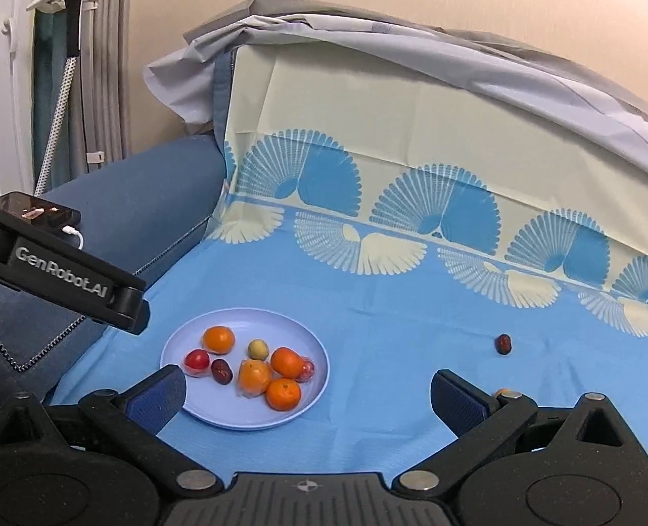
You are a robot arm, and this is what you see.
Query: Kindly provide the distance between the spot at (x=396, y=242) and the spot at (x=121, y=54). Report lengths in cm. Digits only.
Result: 97.3
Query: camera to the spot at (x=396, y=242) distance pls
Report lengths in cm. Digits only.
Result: 75.8
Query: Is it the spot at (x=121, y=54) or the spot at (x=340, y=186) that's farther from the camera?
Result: spot at (x=121, y=54)
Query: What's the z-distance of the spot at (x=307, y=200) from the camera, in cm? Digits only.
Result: 78.3
